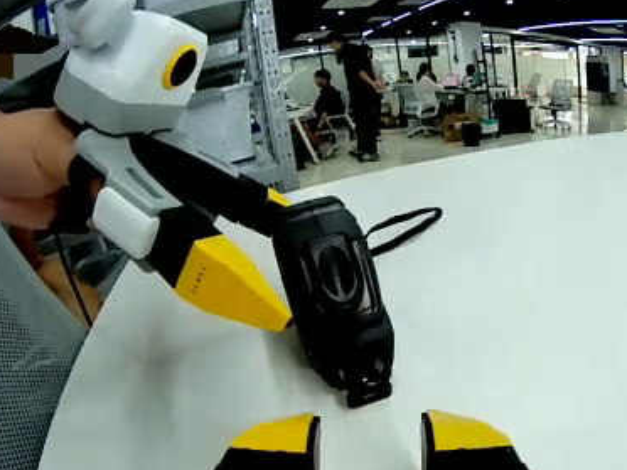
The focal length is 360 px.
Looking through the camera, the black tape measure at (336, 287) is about 6 inches away.
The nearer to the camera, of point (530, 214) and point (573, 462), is point (573, 462).
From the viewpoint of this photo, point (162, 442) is 6 inches away.
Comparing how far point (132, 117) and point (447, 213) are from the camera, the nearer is point (132, 117).
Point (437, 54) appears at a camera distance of 204 inches.
